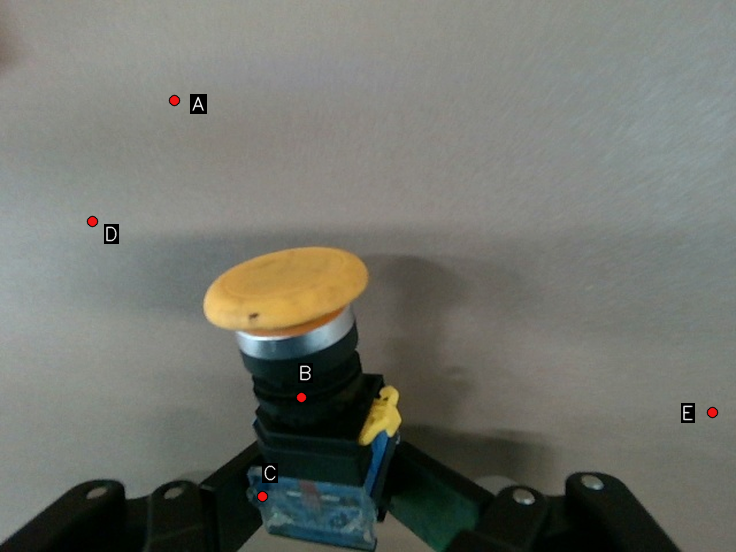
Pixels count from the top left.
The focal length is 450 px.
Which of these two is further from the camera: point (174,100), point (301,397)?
point (174,100)
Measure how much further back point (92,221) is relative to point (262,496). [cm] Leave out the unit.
6.3
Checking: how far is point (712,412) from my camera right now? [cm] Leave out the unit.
12.8
